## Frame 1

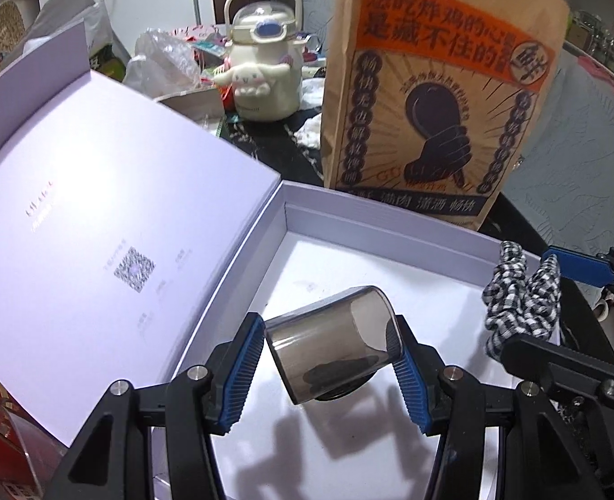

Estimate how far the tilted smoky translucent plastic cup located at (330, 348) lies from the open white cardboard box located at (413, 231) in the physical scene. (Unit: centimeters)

12.8 cm

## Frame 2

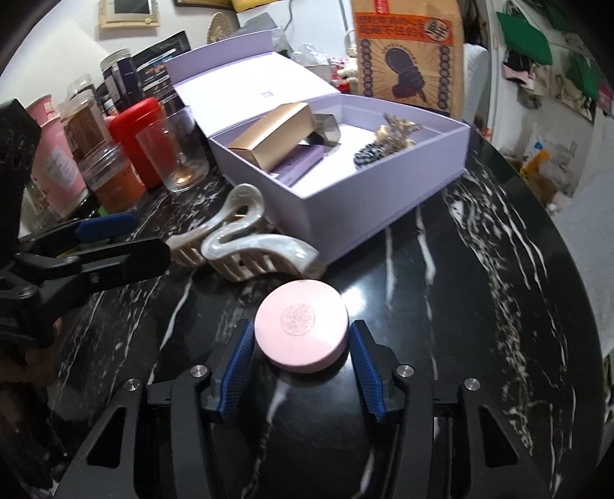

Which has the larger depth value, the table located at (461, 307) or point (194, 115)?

point (194, 115)

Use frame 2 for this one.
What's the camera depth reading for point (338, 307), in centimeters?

11.7 cm

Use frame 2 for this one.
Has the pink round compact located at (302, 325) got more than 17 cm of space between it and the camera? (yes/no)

no

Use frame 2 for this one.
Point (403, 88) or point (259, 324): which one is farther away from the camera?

point (403, 88)

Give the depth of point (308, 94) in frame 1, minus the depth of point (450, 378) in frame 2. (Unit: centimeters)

28.7 cm

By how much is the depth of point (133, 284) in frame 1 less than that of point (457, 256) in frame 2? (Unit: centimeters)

2.3 cm

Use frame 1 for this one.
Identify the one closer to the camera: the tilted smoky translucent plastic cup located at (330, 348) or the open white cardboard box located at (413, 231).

the tilted smoky translucent plastic cup

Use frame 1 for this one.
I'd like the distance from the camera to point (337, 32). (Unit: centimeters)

12.4 cm

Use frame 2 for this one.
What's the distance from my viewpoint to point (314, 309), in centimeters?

11.9 cm

